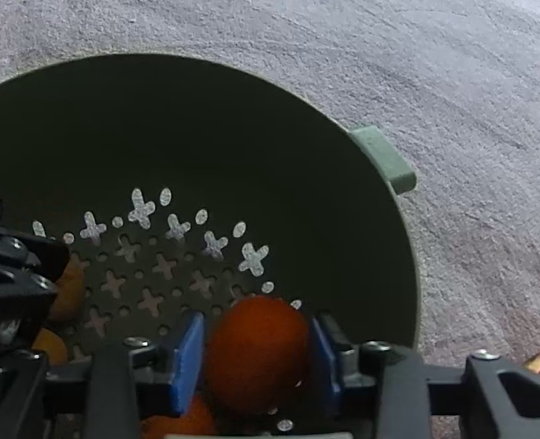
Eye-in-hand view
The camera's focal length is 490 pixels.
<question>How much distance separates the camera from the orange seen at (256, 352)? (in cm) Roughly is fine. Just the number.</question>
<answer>16</answer>
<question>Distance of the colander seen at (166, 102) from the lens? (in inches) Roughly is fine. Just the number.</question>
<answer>9</answer>
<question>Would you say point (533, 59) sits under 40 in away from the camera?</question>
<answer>yes</answer>
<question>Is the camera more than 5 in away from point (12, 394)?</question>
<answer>no</answer>
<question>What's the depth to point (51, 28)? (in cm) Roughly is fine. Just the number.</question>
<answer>35</answer>
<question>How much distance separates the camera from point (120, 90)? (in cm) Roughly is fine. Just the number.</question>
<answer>21</answer>
